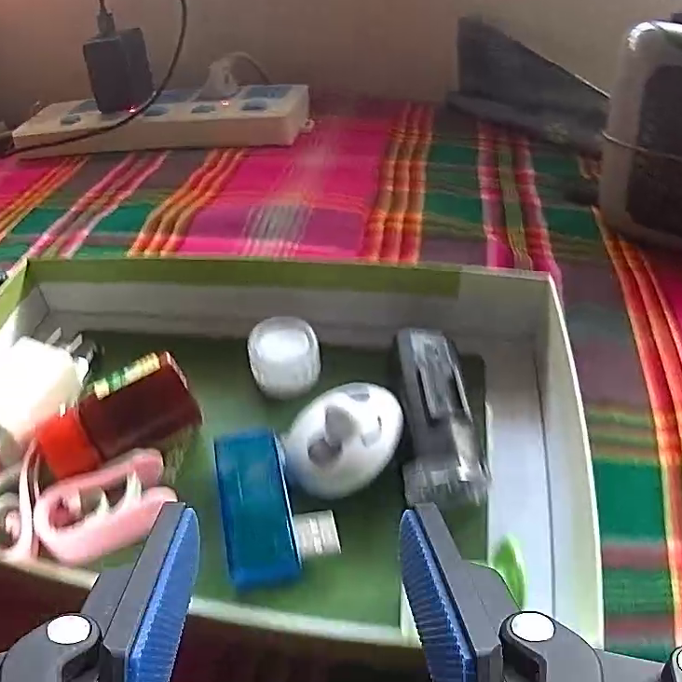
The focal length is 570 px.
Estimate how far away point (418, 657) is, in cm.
13.2
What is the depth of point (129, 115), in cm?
41.6
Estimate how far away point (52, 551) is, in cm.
16.9
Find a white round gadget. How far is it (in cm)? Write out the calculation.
Location: (341, 441)
Edges: (298, 485), (391, 392)
Size in the image = sqrt((391 - 298)^2 + (485 - 392)^2) = 132 px
Physical size ≈ 4.4 cm
Depth = focal length * physical size / size in the image = 570 * 4.4 / 132 = 19.0 cm
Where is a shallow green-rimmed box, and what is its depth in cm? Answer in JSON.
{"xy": [507, 327], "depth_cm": 22.9}
